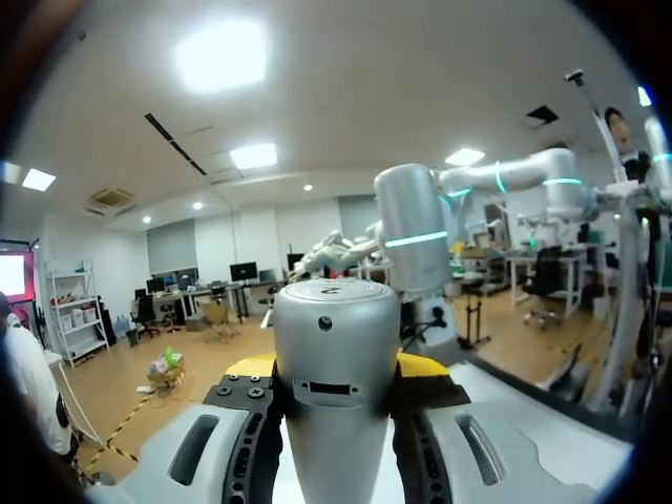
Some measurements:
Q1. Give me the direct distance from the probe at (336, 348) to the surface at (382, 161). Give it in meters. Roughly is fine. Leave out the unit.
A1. 4.0

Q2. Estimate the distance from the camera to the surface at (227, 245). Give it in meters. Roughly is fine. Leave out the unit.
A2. 4.5

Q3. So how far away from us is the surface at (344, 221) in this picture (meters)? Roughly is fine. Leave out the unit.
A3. 4.9

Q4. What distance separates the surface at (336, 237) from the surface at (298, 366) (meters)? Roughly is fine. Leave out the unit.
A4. 2.3

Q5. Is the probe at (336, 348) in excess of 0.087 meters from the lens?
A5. no

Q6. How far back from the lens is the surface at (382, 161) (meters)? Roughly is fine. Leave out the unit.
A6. 3.6

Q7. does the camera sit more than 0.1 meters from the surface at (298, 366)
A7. no

